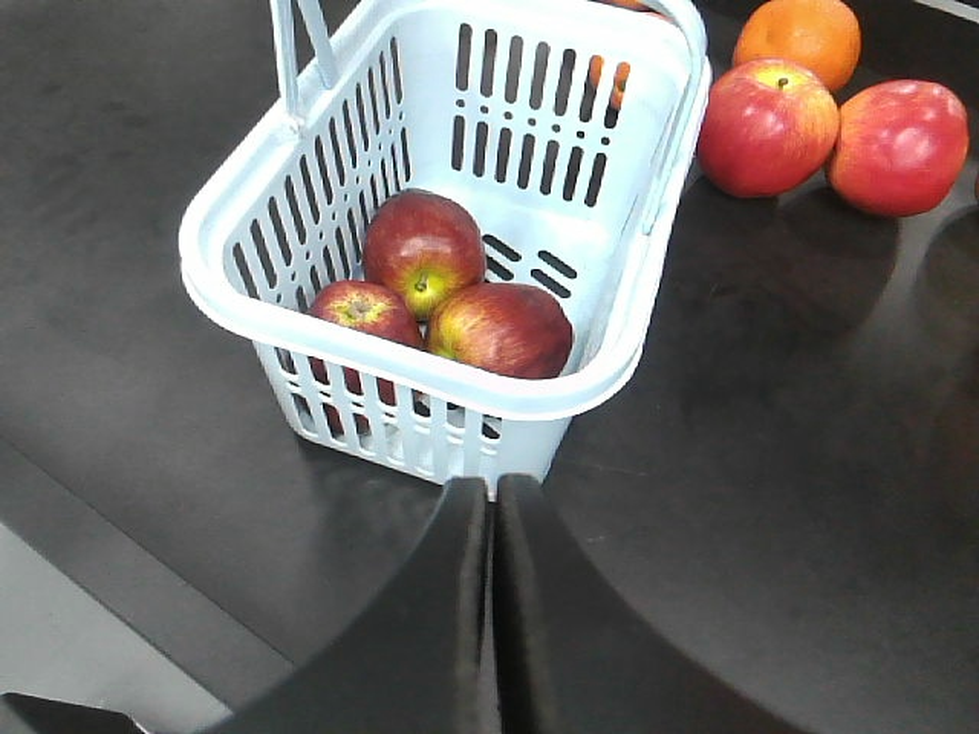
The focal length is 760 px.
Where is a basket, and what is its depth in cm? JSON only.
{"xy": [484, 106], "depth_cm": 48.4}
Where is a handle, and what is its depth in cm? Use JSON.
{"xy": [283, 23], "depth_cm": 31.3}
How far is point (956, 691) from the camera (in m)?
0.359
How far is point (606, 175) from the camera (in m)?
0.476
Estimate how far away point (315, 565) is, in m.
0.371
